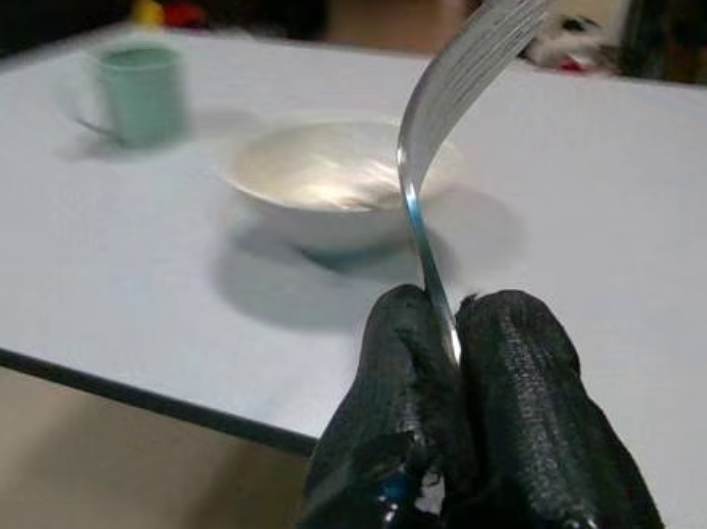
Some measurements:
<question>What distance is pixel column 278, row 312 from the camera at?</question>
<answer>0.376 metres.</answer>
<question>Estimate how far pixel column 331, row 370 lies from pixel column 99, row 340 in the physical scene.</question>
<answer>0.130 metres.</answer>
<question>How far from pixel column 278, row 312 is pixel column 15, row 364?</question>
<answer>0.140 metres.</answer>
<question>Pixel column 331, row 370 or pixel column 509, row 394: which one is nearer the camera?</question>
<answer>Pixel column 509, row 394.</answer>
<question>Pixel column 15, row 364 closer than 0.2 metres to the lens?</question>
<answer>No.</answer>
<question>how much farther is pixel column 531, row 232 compared to pixel column 99, row 340</question>
<answer>0.085 metres.</answer>
<question>Estimate the real-world distance between pixel column 536, row 308 and pixel column 509, row 394.</question>
<answer>0.018 metres.</answer>
